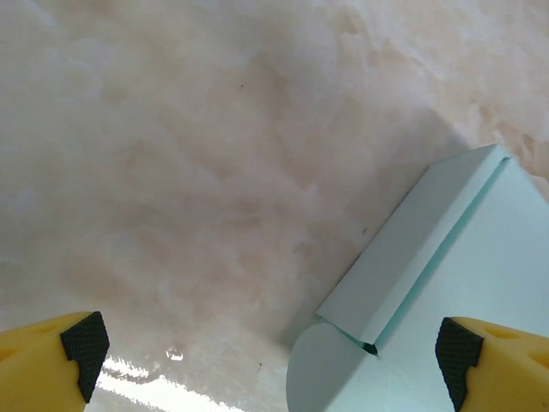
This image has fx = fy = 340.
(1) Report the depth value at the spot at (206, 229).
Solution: ~14.4 cm
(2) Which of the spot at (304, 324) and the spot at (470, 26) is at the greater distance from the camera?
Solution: The spot at (470, 26)
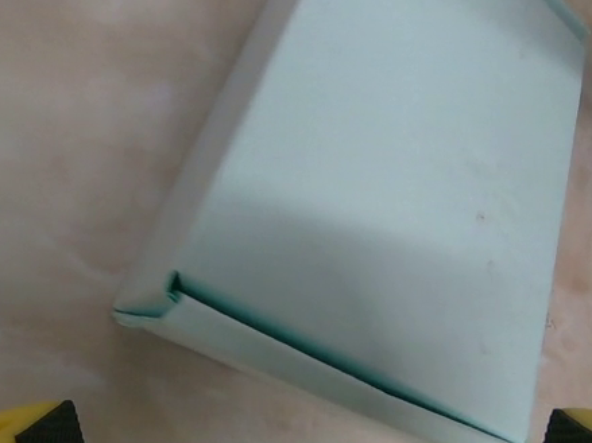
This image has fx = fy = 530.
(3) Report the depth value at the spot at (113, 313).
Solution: ~12.1 cm
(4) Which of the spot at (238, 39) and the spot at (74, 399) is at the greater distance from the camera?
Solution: The spot at (238, 39)
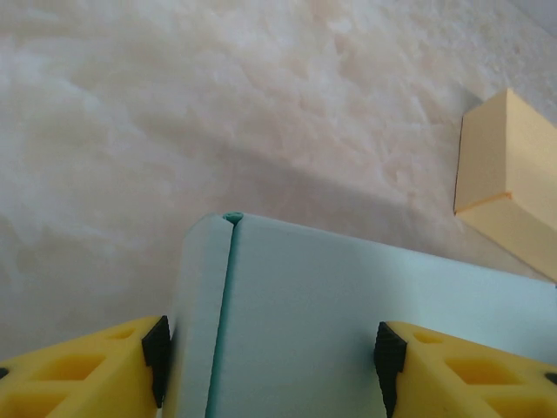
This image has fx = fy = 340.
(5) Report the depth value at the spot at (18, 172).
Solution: ~14.2 cm
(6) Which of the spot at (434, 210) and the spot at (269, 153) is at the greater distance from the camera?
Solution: The spot at (434, 210)
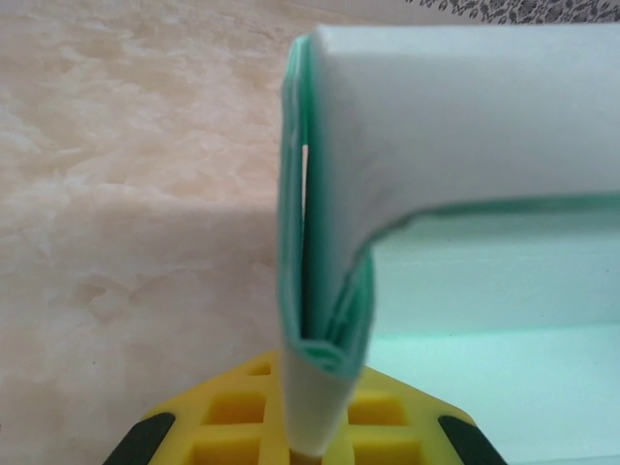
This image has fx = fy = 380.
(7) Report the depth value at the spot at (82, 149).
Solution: ~24.8 cm
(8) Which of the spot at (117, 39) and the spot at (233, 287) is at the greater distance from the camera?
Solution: The spot at (117, 39)
